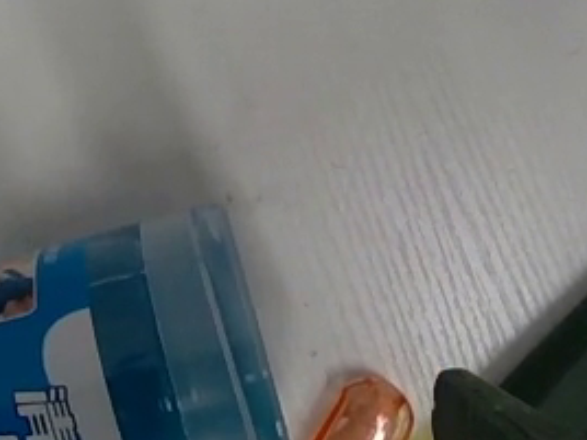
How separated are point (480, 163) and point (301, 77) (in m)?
0.049

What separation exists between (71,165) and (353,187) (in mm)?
69

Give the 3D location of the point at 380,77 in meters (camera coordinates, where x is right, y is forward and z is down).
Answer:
(0.020, 0.214, -0.034)

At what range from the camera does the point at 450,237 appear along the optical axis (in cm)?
21.9

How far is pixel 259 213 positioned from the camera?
21.3 cm

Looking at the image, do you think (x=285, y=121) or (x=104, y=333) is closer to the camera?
(x=104, y=333)

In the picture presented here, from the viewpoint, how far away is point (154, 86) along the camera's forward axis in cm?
20.7

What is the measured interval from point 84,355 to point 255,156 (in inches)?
3.05

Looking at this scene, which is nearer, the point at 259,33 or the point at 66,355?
the point at 66,355

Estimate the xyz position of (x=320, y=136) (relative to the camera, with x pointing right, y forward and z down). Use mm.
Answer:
(6, 213, -20)

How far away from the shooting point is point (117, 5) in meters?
0.205

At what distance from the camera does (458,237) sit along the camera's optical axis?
219 millimetres

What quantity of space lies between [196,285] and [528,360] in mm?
97

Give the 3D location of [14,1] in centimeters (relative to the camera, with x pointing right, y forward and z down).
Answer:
(-6.6, 20.2, -5.2)

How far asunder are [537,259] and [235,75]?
0.088m

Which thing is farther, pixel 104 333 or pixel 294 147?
pixel 294 147

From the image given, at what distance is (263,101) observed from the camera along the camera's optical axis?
0.211 m

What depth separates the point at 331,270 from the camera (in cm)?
21.6

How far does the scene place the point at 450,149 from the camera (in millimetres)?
217

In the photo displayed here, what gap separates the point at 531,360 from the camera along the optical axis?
0.710ft

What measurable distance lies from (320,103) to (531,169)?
0.179ft
